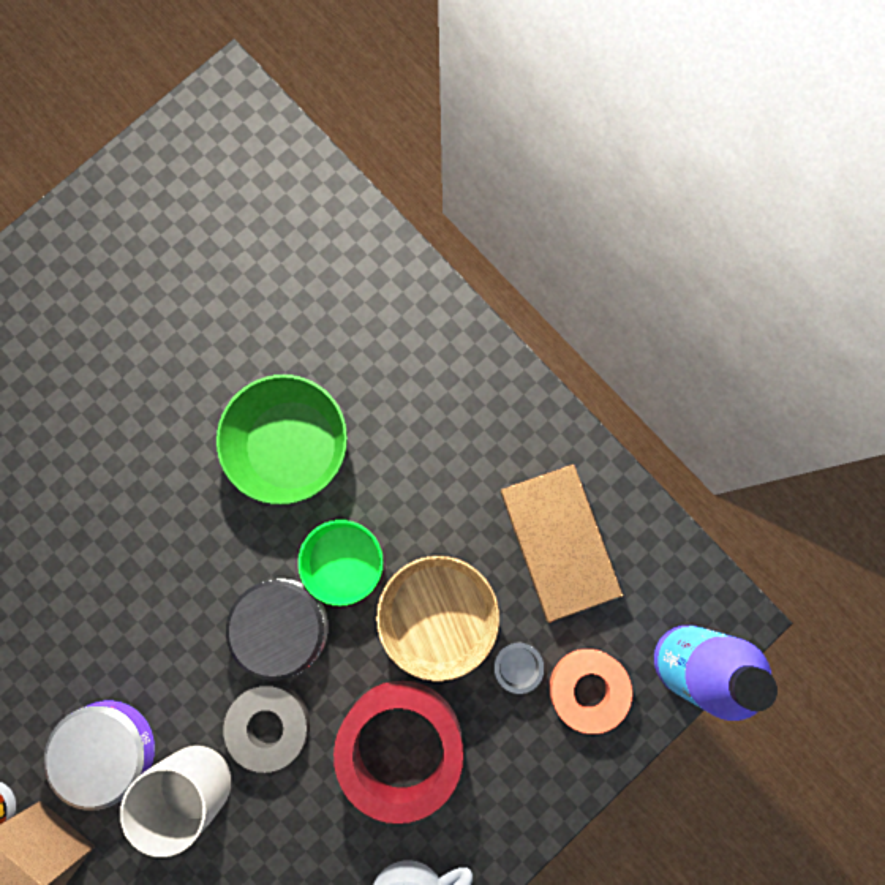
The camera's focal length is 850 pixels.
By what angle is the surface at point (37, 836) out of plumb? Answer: 0 degrees
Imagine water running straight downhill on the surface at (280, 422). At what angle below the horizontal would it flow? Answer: 0 degrees
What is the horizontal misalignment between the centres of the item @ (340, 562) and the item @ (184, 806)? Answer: 9 inches
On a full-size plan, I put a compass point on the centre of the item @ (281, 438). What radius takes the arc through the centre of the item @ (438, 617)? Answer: 8 inches
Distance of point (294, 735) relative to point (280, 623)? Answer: 4 inches
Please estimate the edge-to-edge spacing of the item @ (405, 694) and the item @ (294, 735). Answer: 1 inch
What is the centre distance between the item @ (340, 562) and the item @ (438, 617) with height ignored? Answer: 4 inches
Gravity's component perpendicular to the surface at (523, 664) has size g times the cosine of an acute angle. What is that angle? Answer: 1 degree
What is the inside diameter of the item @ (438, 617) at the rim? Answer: 4 inches
